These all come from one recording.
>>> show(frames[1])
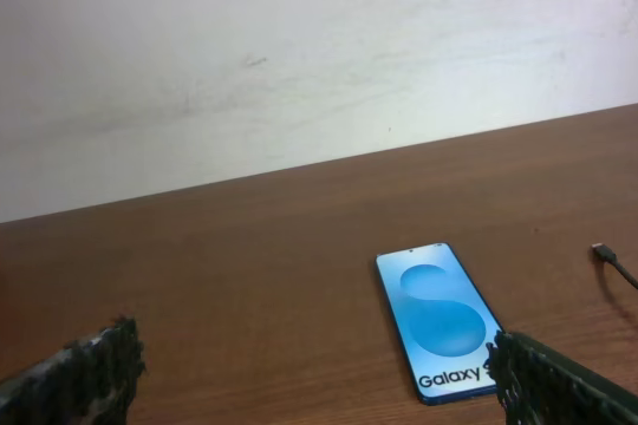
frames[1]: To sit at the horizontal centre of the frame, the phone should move left.
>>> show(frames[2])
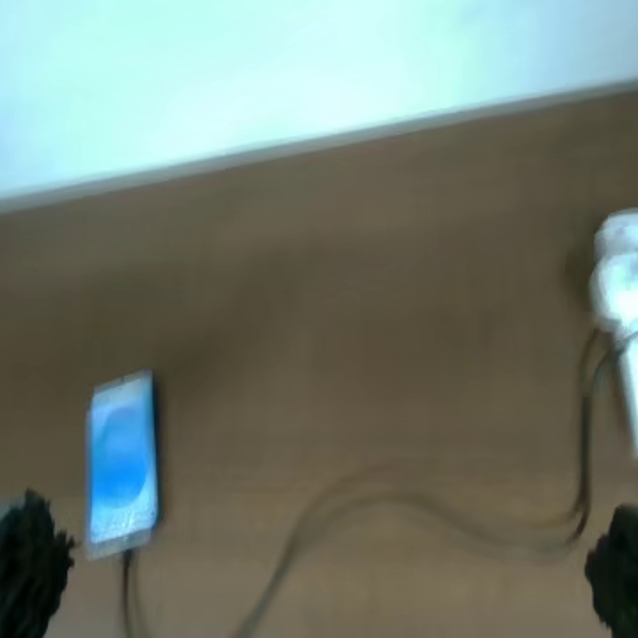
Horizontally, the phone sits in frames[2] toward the left.
